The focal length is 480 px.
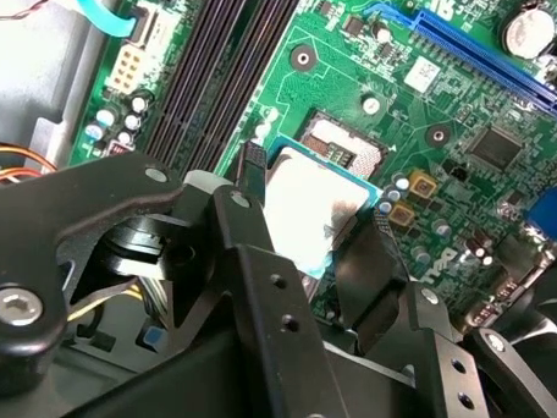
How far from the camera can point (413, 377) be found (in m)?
0.094

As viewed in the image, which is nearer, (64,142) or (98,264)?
(98,264)

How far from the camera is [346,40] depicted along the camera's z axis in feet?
0.712

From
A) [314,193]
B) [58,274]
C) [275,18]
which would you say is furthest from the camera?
[275,18]

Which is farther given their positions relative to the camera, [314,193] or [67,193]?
[314,193]

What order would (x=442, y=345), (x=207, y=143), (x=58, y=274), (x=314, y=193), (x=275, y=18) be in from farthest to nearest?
1. (x=207, y=143)
2. (x=275, y=18)
3. (x=314, y=193)
4. (x=442, y=345)
5. (x=58, y=274)

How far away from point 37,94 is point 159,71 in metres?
0.070

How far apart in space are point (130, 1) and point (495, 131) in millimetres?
177

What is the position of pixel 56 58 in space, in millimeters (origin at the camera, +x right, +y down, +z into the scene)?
(-107, -73, 237)

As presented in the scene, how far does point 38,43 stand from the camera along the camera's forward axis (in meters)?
0.234

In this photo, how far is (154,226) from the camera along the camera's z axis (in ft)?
0.338

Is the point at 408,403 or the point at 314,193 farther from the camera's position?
the point at 314,193

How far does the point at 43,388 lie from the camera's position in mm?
65

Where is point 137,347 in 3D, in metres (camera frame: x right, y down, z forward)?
(-0.093, 0.091, 0.313)

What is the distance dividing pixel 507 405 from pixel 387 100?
15.6cm

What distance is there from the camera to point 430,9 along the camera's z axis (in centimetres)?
21.0

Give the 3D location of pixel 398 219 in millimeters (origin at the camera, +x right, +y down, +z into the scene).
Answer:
(62, 5, 248)

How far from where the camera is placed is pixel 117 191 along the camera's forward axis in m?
0.094

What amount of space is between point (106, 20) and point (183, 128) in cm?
6.7

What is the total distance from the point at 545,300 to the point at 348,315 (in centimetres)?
12.2

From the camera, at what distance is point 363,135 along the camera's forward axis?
235 millimetres

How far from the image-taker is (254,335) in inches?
2.91

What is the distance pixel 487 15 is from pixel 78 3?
16.5 centimetres
